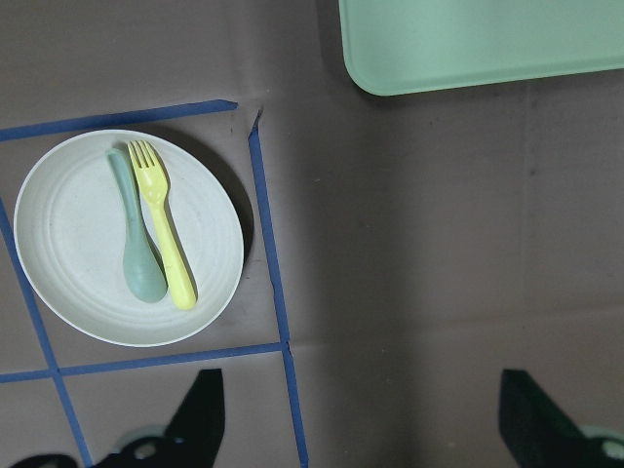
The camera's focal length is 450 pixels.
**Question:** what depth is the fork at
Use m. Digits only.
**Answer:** 0.380

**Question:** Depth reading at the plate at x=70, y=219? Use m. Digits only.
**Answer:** 0.411

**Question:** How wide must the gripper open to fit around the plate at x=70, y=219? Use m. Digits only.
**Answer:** 0.197

